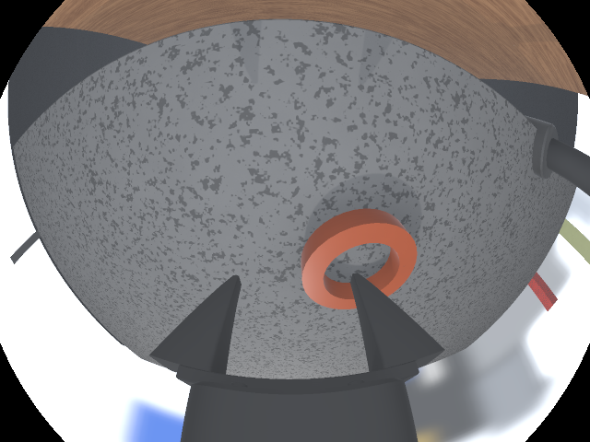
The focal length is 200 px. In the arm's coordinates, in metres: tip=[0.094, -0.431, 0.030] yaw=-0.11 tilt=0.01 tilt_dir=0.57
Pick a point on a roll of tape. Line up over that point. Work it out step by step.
Roll of tape: at (348, 237)
Spot straight below the gripper: (294, 213)
Gap right in the picture ≈ 0.042 m
Gap up in the picture ≈ -0.008 m
Picture right, in the arm's axes = (cos(yaw), sin(yaw)) = (cos(-0.11), sin(-0.11)) = (0.994, -0.110)
Picture up, in the arm's axes = (-sin(yaw), cos(yaw)) = (0.110, 0.994)
Move = gap right × picture right + gap up × picture up = 0.042 × (0.994, -0.110) + (-0.008) × (0.110, 0.994) = (0.041, -0.013) m
New position = tip + move = (0.094, -0.431) + (0.041, -0.013) = (0.135, -0.444) m
Distance to move = √(0.041² + (-0.013)²) = 0.043 m
Lined up before moving (within 0.02 m)? 0.043 ≥ 0.02, so no
